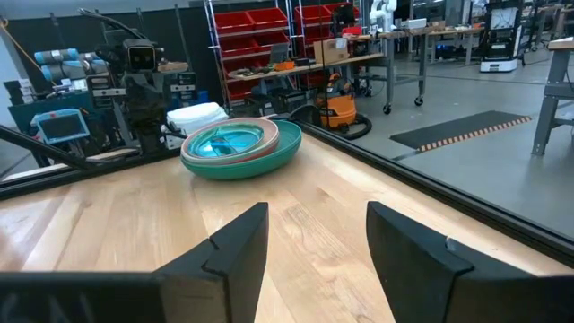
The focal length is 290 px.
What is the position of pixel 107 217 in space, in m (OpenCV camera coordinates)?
(-0.297, 0.088, 0.473)

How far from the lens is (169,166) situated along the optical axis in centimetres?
65.5

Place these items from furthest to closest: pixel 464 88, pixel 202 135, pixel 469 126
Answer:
1. pixel 464 88
2. pixel 469 126
3. pixel 202 135

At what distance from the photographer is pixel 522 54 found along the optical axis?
514.5 cm

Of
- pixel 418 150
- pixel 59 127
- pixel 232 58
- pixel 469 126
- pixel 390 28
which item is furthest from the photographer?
pixel 232 58

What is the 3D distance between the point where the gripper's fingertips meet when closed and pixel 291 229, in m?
0.282

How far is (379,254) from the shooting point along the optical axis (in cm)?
9.2

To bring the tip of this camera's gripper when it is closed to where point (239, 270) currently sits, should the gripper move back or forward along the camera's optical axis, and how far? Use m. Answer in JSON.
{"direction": "back", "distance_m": 0.043}

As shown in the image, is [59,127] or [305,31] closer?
[59,127]

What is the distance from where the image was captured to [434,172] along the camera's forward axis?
222.3 centimetres

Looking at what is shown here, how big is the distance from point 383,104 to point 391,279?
431.8cm

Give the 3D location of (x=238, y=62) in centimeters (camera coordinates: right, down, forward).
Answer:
(-68.2, -138.0, 394.2)

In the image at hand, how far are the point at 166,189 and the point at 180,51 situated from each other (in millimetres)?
4148

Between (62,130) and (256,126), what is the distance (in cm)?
232.3

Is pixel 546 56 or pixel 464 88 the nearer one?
pixel 464 88

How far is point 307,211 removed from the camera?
41.8cm

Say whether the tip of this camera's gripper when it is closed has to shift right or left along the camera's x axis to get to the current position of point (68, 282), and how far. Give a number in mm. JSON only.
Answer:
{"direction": "left", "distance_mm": 37}

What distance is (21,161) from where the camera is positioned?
3.112 meters

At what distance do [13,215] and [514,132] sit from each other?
3449 millimetres

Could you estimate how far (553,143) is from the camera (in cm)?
240.8

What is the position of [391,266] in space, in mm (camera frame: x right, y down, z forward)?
(30, 30, 85)

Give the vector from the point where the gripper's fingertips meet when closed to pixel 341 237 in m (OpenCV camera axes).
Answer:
(0.054, 0.071, 0.246)

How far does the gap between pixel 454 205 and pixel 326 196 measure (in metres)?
0.175

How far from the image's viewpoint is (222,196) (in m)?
0.491

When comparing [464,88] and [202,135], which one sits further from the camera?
[464,88]

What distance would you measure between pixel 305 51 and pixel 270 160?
436.1 centimetres

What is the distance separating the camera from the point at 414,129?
311.7 cm
